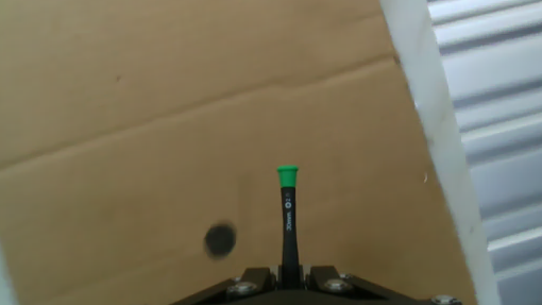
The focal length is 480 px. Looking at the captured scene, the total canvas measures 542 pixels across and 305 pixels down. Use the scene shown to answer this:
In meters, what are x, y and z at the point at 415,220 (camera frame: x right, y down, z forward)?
(0.103, 0.049, 0.339)

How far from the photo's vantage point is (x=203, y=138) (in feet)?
1.093

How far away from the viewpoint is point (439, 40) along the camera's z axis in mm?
351

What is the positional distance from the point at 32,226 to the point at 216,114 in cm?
14.0

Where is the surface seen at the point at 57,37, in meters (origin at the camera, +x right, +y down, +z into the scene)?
(-0.142, -0.077, 0.330)

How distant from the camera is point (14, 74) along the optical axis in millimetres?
328

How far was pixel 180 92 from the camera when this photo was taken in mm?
333

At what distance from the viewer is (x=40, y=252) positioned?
0.327 metres

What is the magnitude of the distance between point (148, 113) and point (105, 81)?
0.035 m

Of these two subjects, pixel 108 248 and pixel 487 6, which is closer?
pixel 108 248

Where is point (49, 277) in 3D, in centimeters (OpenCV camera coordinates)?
(-14.5, 8.2, 32.7)

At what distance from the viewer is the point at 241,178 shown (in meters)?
0.334

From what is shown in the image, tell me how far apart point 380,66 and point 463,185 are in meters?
0.108

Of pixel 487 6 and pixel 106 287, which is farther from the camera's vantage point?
pixel 487 6

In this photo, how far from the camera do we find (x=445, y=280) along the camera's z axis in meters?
0.339

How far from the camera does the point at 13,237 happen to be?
327 mm

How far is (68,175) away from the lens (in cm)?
32.9

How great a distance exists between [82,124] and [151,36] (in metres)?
0.075

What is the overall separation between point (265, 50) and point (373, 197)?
0.423ft

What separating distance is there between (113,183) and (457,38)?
0.268 m
